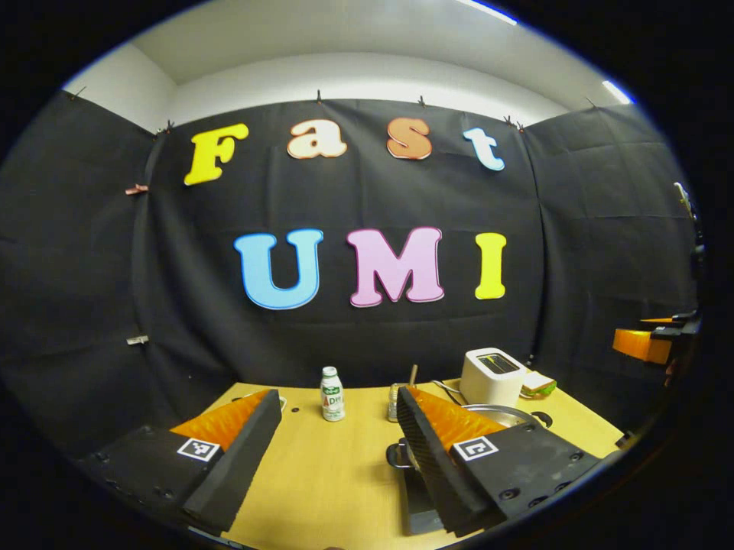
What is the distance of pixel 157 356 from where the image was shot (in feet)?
2.27

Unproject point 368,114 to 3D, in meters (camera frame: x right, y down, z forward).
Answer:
(0.035, -0.840, 0.901)

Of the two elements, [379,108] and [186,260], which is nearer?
[186,260]

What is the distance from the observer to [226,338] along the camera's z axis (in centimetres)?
79.1

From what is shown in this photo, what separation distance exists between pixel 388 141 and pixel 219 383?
135.6 centimetres

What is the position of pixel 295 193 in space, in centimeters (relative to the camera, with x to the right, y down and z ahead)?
(-26.2, -35.3, 85.1)

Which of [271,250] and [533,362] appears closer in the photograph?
[271,250]

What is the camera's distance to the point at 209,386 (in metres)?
0.76

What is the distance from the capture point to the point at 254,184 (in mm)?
829

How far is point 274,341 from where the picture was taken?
2.702 feet

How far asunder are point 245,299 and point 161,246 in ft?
1.57

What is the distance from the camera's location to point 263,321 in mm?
821

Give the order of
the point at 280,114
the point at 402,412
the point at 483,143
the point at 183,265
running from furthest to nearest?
1. the point at 483,143
2. the point at 280,114
3. the point at 183,265
4. the point at 402,412

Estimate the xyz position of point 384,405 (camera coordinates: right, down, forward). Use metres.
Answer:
(0.067, 0.459, 0.664)

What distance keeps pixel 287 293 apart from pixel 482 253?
0.78m

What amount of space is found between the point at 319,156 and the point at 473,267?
2.614 ft

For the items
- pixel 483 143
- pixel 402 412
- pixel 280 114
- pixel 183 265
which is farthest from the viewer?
pixel 483 143

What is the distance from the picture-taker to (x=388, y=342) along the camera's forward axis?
87.4cm

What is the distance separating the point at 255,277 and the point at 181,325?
41.6 cm

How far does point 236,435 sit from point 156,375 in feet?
3.64

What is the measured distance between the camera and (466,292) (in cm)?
91.3

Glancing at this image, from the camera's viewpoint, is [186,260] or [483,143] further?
[483,143]

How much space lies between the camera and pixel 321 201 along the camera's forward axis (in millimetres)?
862
